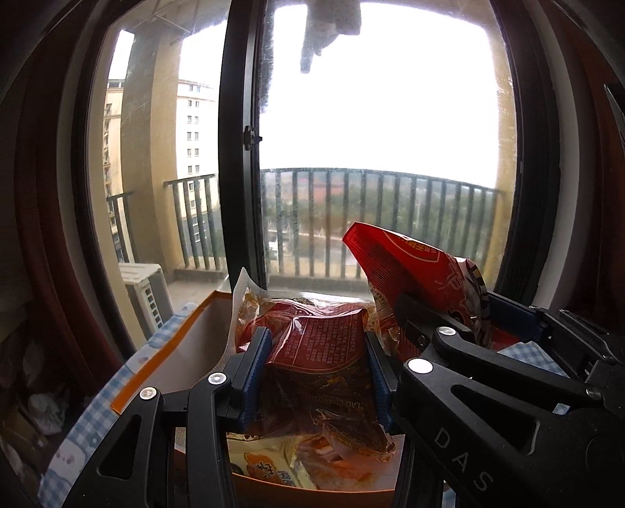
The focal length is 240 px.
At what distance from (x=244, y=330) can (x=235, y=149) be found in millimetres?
487

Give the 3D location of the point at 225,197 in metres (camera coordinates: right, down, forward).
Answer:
(-0.214, -0.179, 0.524)

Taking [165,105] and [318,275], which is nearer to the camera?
[318,275]

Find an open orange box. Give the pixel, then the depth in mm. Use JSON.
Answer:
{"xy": [185, 353], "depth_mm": 251}

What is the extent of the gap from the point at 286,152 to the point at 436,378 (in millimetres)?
589

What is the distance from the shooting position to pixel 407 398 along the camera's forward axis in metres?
0.06

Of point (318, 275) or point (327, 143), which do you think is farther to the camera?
point (318, 275)

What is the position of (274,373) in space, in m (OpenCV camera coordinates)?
(-0.017, 0.043, 0.095)

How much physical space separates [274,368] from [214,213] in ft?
7.40

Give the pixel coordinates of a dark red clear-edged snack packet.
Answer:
[316, 348]

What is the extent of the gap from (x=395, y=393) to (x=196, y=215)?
95.35 inches

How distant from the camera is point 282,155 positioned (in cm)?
54.1

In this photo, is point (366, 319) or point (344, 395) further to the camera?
point (366, 319)

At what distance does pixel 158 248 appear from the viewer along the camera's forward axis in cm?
201.3

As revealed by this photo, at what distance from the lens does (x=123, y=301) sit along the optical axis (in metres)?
0.93

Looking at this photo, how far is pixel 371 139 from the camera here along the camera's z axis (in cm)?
49.8

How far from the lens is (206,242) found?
7.233 feet

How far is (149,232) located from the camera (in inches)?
76.57

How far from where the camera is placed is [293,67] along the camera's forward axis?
1.425 ft
